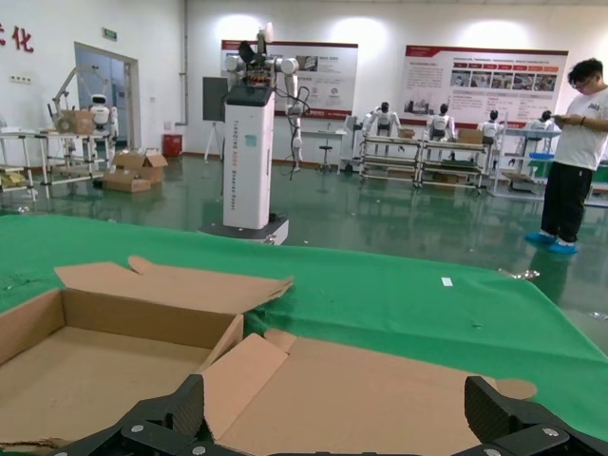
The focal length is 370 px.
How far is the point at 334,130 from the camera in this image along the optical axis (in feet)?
21.10

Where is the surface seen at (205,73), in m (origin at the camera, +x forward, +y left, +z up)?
(6.616, 1.793, 2.800)

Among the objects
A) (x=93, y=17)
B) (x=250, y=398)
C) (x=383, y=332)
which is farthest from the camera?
(x=93, y=17)

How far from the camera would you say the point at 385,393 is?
1.278 feet

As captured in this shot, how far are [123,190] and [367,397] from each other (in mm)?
5032

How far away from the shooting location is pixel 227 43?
21.055ft

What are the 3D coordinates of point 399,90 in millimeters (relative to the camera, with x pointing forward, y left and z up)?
(6151, -1549, 2316)

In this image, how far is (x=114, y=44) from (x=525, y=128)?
6.29 metres

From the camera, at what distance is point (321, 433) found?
1.069 feet

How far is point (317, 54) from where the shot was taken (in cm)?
614.4

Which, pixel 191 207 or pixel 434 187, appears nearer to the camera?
pixel 191 207

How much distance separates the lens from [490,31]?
18.559 ft

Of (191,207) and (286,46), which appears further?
(286,46)

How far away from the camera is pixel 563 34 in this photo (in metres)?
5.51

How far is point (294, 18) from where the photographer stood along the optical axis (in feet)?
20.09

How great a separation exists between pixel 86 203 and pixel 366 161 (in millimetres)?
4031

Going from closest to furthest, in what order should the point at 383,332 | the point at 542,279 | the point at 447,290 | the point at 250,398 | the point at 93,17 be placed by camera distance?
the point at 250,398, the point at 383,332, the point at 447,290, the point at 542,279, the point at 93,17

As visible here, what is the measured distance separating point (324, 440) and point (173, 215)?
3.81 metres

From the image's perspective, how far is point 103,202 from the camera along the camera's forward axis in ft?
13.70

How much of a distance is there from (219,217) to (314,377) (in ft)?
11.62

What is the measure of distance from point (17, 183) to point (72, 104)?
166.2cm

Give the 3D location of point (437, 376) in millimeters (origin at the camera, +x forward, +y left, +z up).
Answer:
(423, -150, -167)

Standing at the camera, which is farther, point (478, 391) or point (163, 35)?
point (163, 35)
